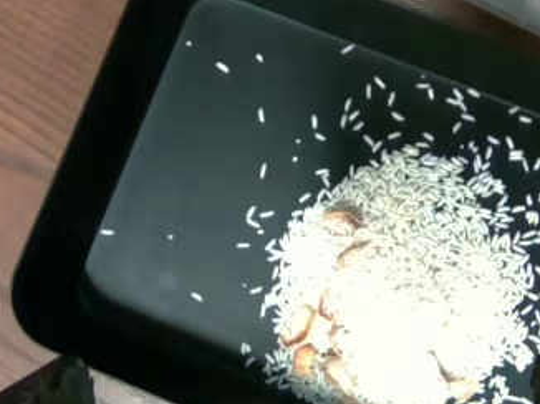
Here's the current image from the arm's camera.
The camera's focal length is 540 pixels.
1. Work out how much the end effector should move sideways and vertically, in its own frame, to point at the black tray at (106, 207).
9.8 centimeters left, 5.0 centimeters down
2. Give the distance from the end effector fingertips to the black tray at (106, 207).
~19.5 centimeters
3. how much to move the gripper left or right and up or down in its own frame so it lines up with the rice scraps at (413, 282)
4.9 centimeters right, 7.6 centimeters down
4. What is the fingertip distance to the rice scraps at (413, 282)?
~16.3 centimeters
